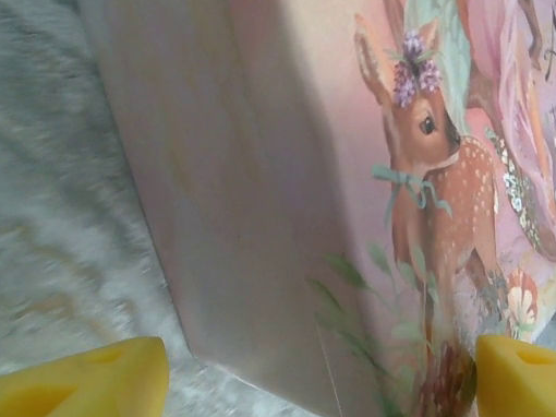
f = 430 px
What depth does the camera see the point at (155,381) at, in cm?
9.1 centimeters
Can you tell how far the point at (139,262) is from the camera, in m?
0.133 meters
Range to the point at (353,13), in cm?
7.0 centimeters
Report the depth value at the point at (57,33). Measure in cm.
12.2 centimeters
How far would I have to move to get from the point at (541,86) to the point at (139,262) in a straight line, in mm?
133 millimeters
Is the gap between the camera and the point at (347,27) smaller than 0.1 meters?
Yes
